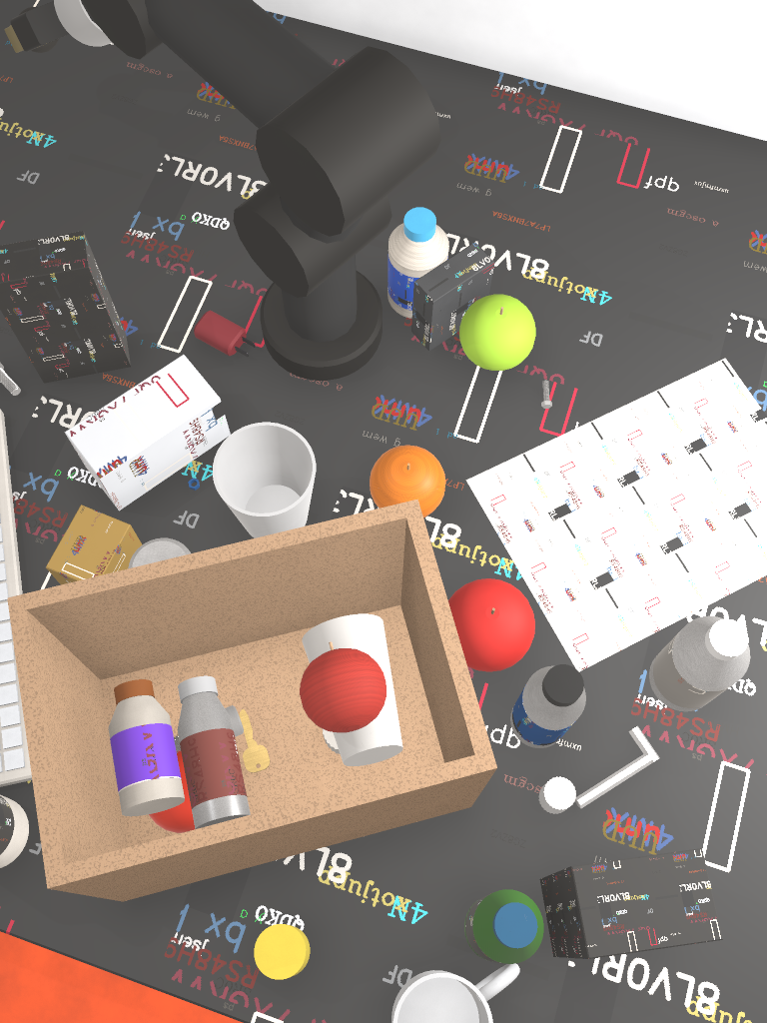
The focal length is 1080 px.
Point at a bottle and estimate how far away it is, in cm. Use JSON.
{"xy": [413, 256], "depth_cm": 101.7}
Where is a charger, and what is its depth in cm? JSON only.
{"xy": [221, 334], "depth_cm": 107.2}
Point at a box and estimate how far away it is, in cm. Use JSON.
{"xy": [630, 905], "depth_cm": 74.5}
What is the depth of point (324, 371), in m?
1.055
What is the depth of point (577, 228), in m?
1.146
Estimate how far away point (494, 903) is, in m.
0.787
